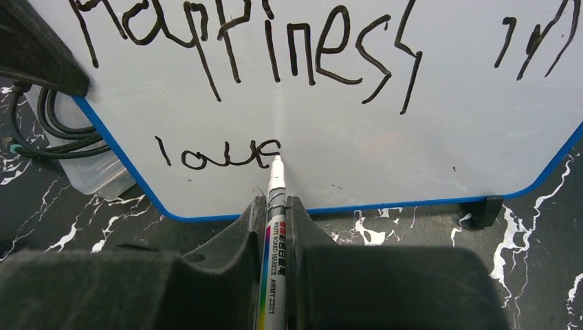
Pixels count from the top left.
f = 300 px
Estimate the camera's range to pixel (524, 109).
~0.17 m.
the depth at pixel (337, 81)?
~0.15 m.
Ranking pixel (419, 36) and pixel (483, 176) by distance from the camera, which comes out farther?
Pixel (483, 176).
